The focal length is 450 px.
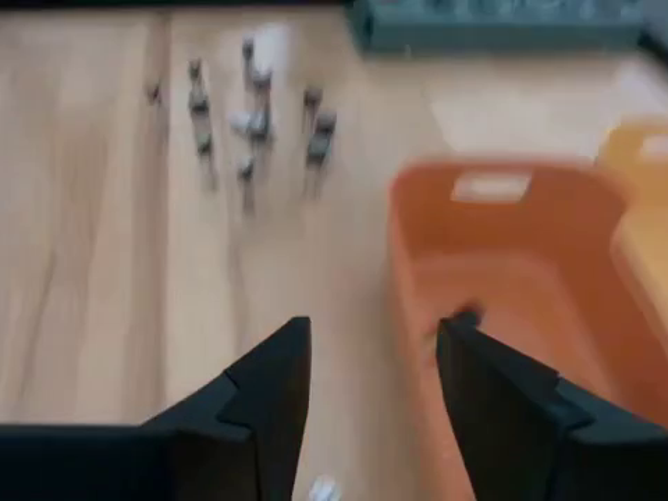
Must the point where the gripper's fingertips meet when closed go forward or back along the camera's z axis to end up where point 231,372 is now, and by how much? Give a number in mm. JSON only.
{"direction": "back", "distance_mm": 35}

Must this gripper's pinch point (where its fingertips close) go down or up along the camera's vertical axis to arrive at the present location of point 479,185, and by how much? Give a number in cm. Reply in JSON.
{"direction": "up", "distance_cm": 5.9}

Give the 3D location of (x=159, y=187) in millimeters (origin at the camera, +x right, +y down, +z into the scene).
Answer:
(-129, -47, 332)

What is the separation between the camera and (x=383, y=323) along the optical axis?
275mm

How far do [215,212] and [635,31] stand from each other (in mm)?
504

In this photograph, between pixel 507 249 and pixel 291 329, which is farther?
pixel 507 249

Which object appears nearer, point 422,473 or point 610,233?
point 422,473

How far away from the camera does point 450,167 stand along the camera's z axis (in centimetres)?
26.2

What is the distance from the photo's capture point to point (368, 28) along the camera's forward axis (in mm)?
468

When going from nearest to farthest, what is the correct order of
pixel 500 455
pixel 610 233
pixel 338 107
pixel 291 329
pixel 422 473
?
1. pixel 500 455
2. pixel 291 329
3. pixel 422 473
4. pixel 610 233
5. pixel 338 107

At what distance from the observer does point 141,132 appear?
1.207 ft

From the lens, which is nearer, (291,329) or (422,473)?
(291,329)

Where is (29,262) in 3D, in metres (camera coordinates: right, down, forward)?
(-0.192, 0.008, 0.282)

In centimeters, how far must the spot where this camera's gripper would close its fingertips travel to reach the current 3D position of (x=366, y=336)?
16.3

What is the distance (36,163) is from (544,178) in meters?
0.36

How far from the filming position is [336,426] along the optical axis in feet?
0.77

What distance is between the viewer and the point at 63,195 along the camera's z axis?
31.9 centimetres

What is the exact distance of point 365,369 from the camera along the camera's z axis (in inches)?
10.06

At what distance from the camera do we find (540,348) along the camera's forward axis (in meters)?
0.27

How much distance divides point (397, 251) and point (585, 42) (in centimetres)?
43.8

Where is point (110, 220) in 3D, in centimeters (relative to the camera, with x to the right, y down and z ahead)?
(-15.3, -2.1, 30.8)

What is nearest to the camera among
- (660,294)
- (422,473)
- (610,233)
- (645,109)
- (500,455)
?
(500,455)

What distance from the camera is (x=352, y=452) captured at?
0.23m

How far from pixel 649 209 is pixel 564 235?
0.11m

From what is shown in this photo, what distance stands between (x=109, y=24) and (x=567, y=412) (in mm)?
552

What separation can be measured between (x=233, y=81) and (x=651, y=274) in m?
0.38

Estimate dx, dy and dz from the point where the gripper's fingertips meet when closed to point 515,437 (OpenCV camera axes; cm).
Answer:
(1.8, 1.0, -4.0)
